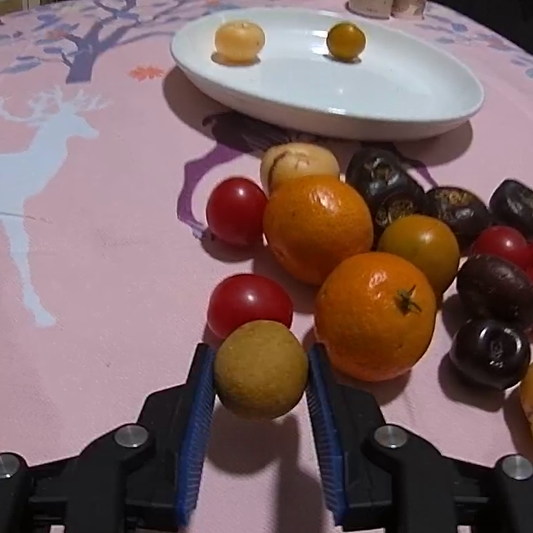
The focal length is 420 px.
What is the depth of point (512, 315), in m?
0.146
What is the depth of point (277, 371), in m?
0.108
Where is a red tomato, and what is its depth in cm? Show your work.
Position in the image: (244, 298)
Opposite edges: (207, 310), (288, 296)
Size in the image = sqrt((288 - 207)^2 + (310 - 296)^2) = 82 px
Actual size: about 3.0 cm
Distance from the camera = focal length * actual size / size in the image = 420 * 3.0 / 82 = 15.4 cm
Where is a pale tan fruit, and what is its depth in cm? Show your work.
Position in the image: (263, 360)
Opposite edges: (261, 321), (261, 419)
Size in the image = 419 - 321 = 98 px
Actual size: about 2.8 cm
Distance from the camera = focal length * actual size / size in the image = 420 * 2.8 / 98 = 12.0 cm
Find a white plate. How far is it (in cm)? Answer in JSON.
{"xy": [404, 91], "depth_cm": 33.5}
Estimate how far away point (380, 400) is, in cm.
14.8
